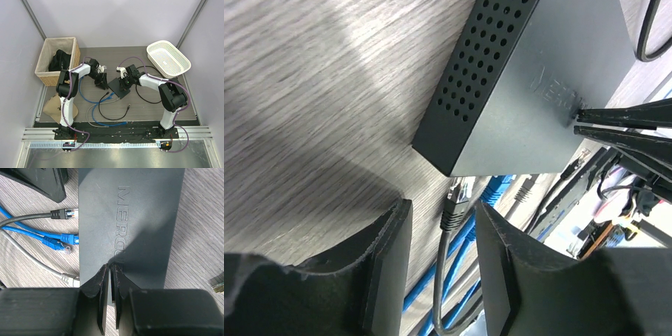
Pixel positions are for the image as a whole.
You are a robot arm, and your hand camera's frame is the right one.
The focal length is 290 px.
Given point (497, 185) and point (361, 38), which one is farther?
point (497, 185)

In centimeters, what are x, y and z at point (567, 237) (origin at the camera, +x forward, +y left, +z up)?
(76.7, -31.8, -18.6)

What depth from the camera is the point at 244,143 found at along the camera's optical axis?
8.0cm

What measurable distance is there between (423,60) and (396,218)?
61 millimetres

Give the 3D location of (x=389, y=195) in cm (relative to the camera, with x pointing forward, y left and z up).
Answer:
(13.9, 2.8, -1.3)

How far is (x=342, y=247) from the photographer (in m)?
0.083

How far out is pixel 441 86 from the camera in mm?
120

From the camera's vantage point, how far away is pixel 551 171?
8.59 inches

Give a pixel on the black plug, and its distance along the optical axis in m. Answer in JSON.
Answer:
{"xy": [456, 203], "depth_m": 0.174}

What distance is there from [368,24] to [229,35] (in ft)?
0.117

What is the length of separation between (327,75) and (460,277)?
0.846 feet

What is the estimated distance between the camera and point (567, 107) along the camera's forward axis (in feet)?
0.546

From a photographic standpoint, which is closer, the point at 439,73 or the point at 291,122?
the point at 291,122

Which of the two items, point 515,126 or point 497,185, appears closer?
point 515,126

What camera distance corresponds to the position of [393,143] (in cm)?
12.2

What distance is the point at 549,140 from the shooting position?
17.6cm

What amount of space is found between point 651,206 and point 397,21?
1.035 meters

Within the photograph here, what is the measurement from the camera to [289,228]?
0.108 m
